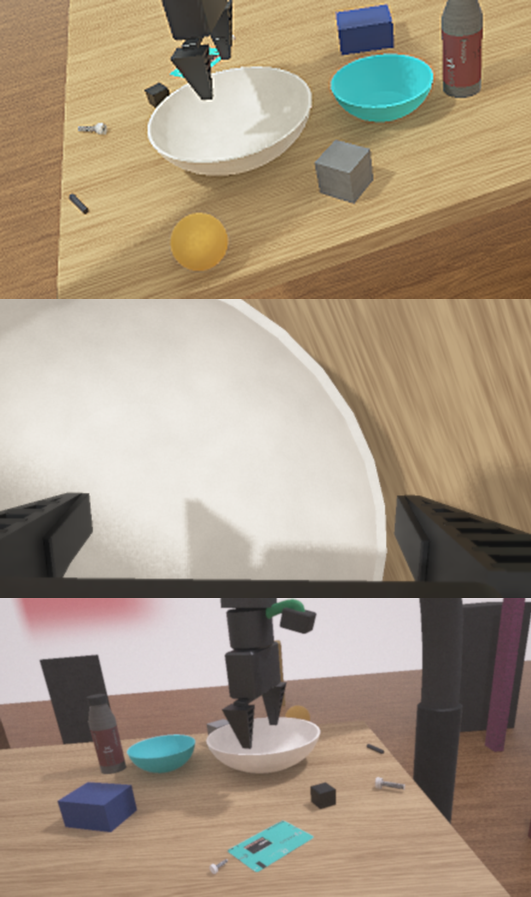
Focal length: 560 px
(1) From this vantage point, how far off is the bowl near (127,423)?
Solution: 8.9 inches
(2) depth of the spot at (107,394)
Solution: 8.7 inches
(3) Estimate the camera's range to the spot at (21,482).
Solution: 9.3 inches
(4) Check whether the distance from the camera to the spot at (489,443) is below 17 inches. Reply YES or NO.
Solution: YES
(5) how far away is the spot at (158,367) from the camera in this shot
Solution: 8.5 inches
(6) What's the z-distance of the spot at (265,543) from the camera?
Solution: 9.2 inches
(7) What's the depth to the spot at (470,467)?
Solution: 8.9 inches
